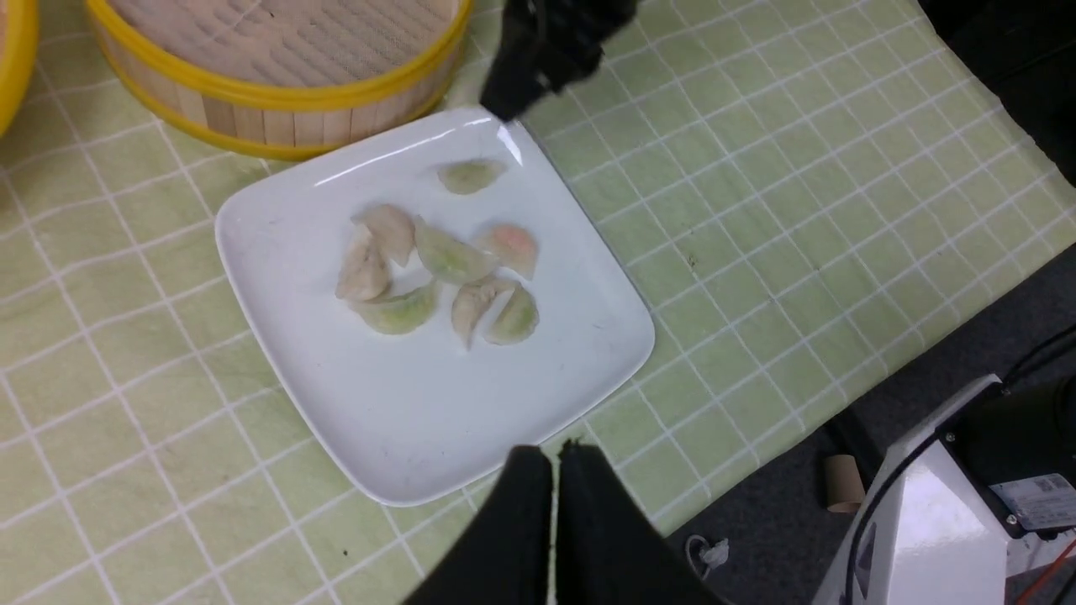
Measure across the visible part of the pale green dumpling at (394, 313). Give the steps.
Physical span: about 4.8 cm
Edges: (364, 321), (436, 302)
Span in pixels = sqrt((436 - 364)^2 + (321 - 302)^2) = 74 px
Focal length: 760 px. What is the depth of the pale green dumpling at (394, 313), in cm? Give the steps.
Depth = focal length * physical span / span in pixels = 760 * 4.8 / 74 = 49.3 cm
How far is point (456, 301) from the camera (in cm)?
50.9
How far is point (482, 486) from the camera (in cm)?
47.8
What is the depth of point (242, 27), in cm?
51.8
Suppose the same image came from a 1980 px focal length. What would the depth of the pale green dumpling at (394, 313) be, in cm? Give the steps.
Depth = focal length * physical span / span in pixels = 1980 * 4.8 / 74 = 128.4 cm
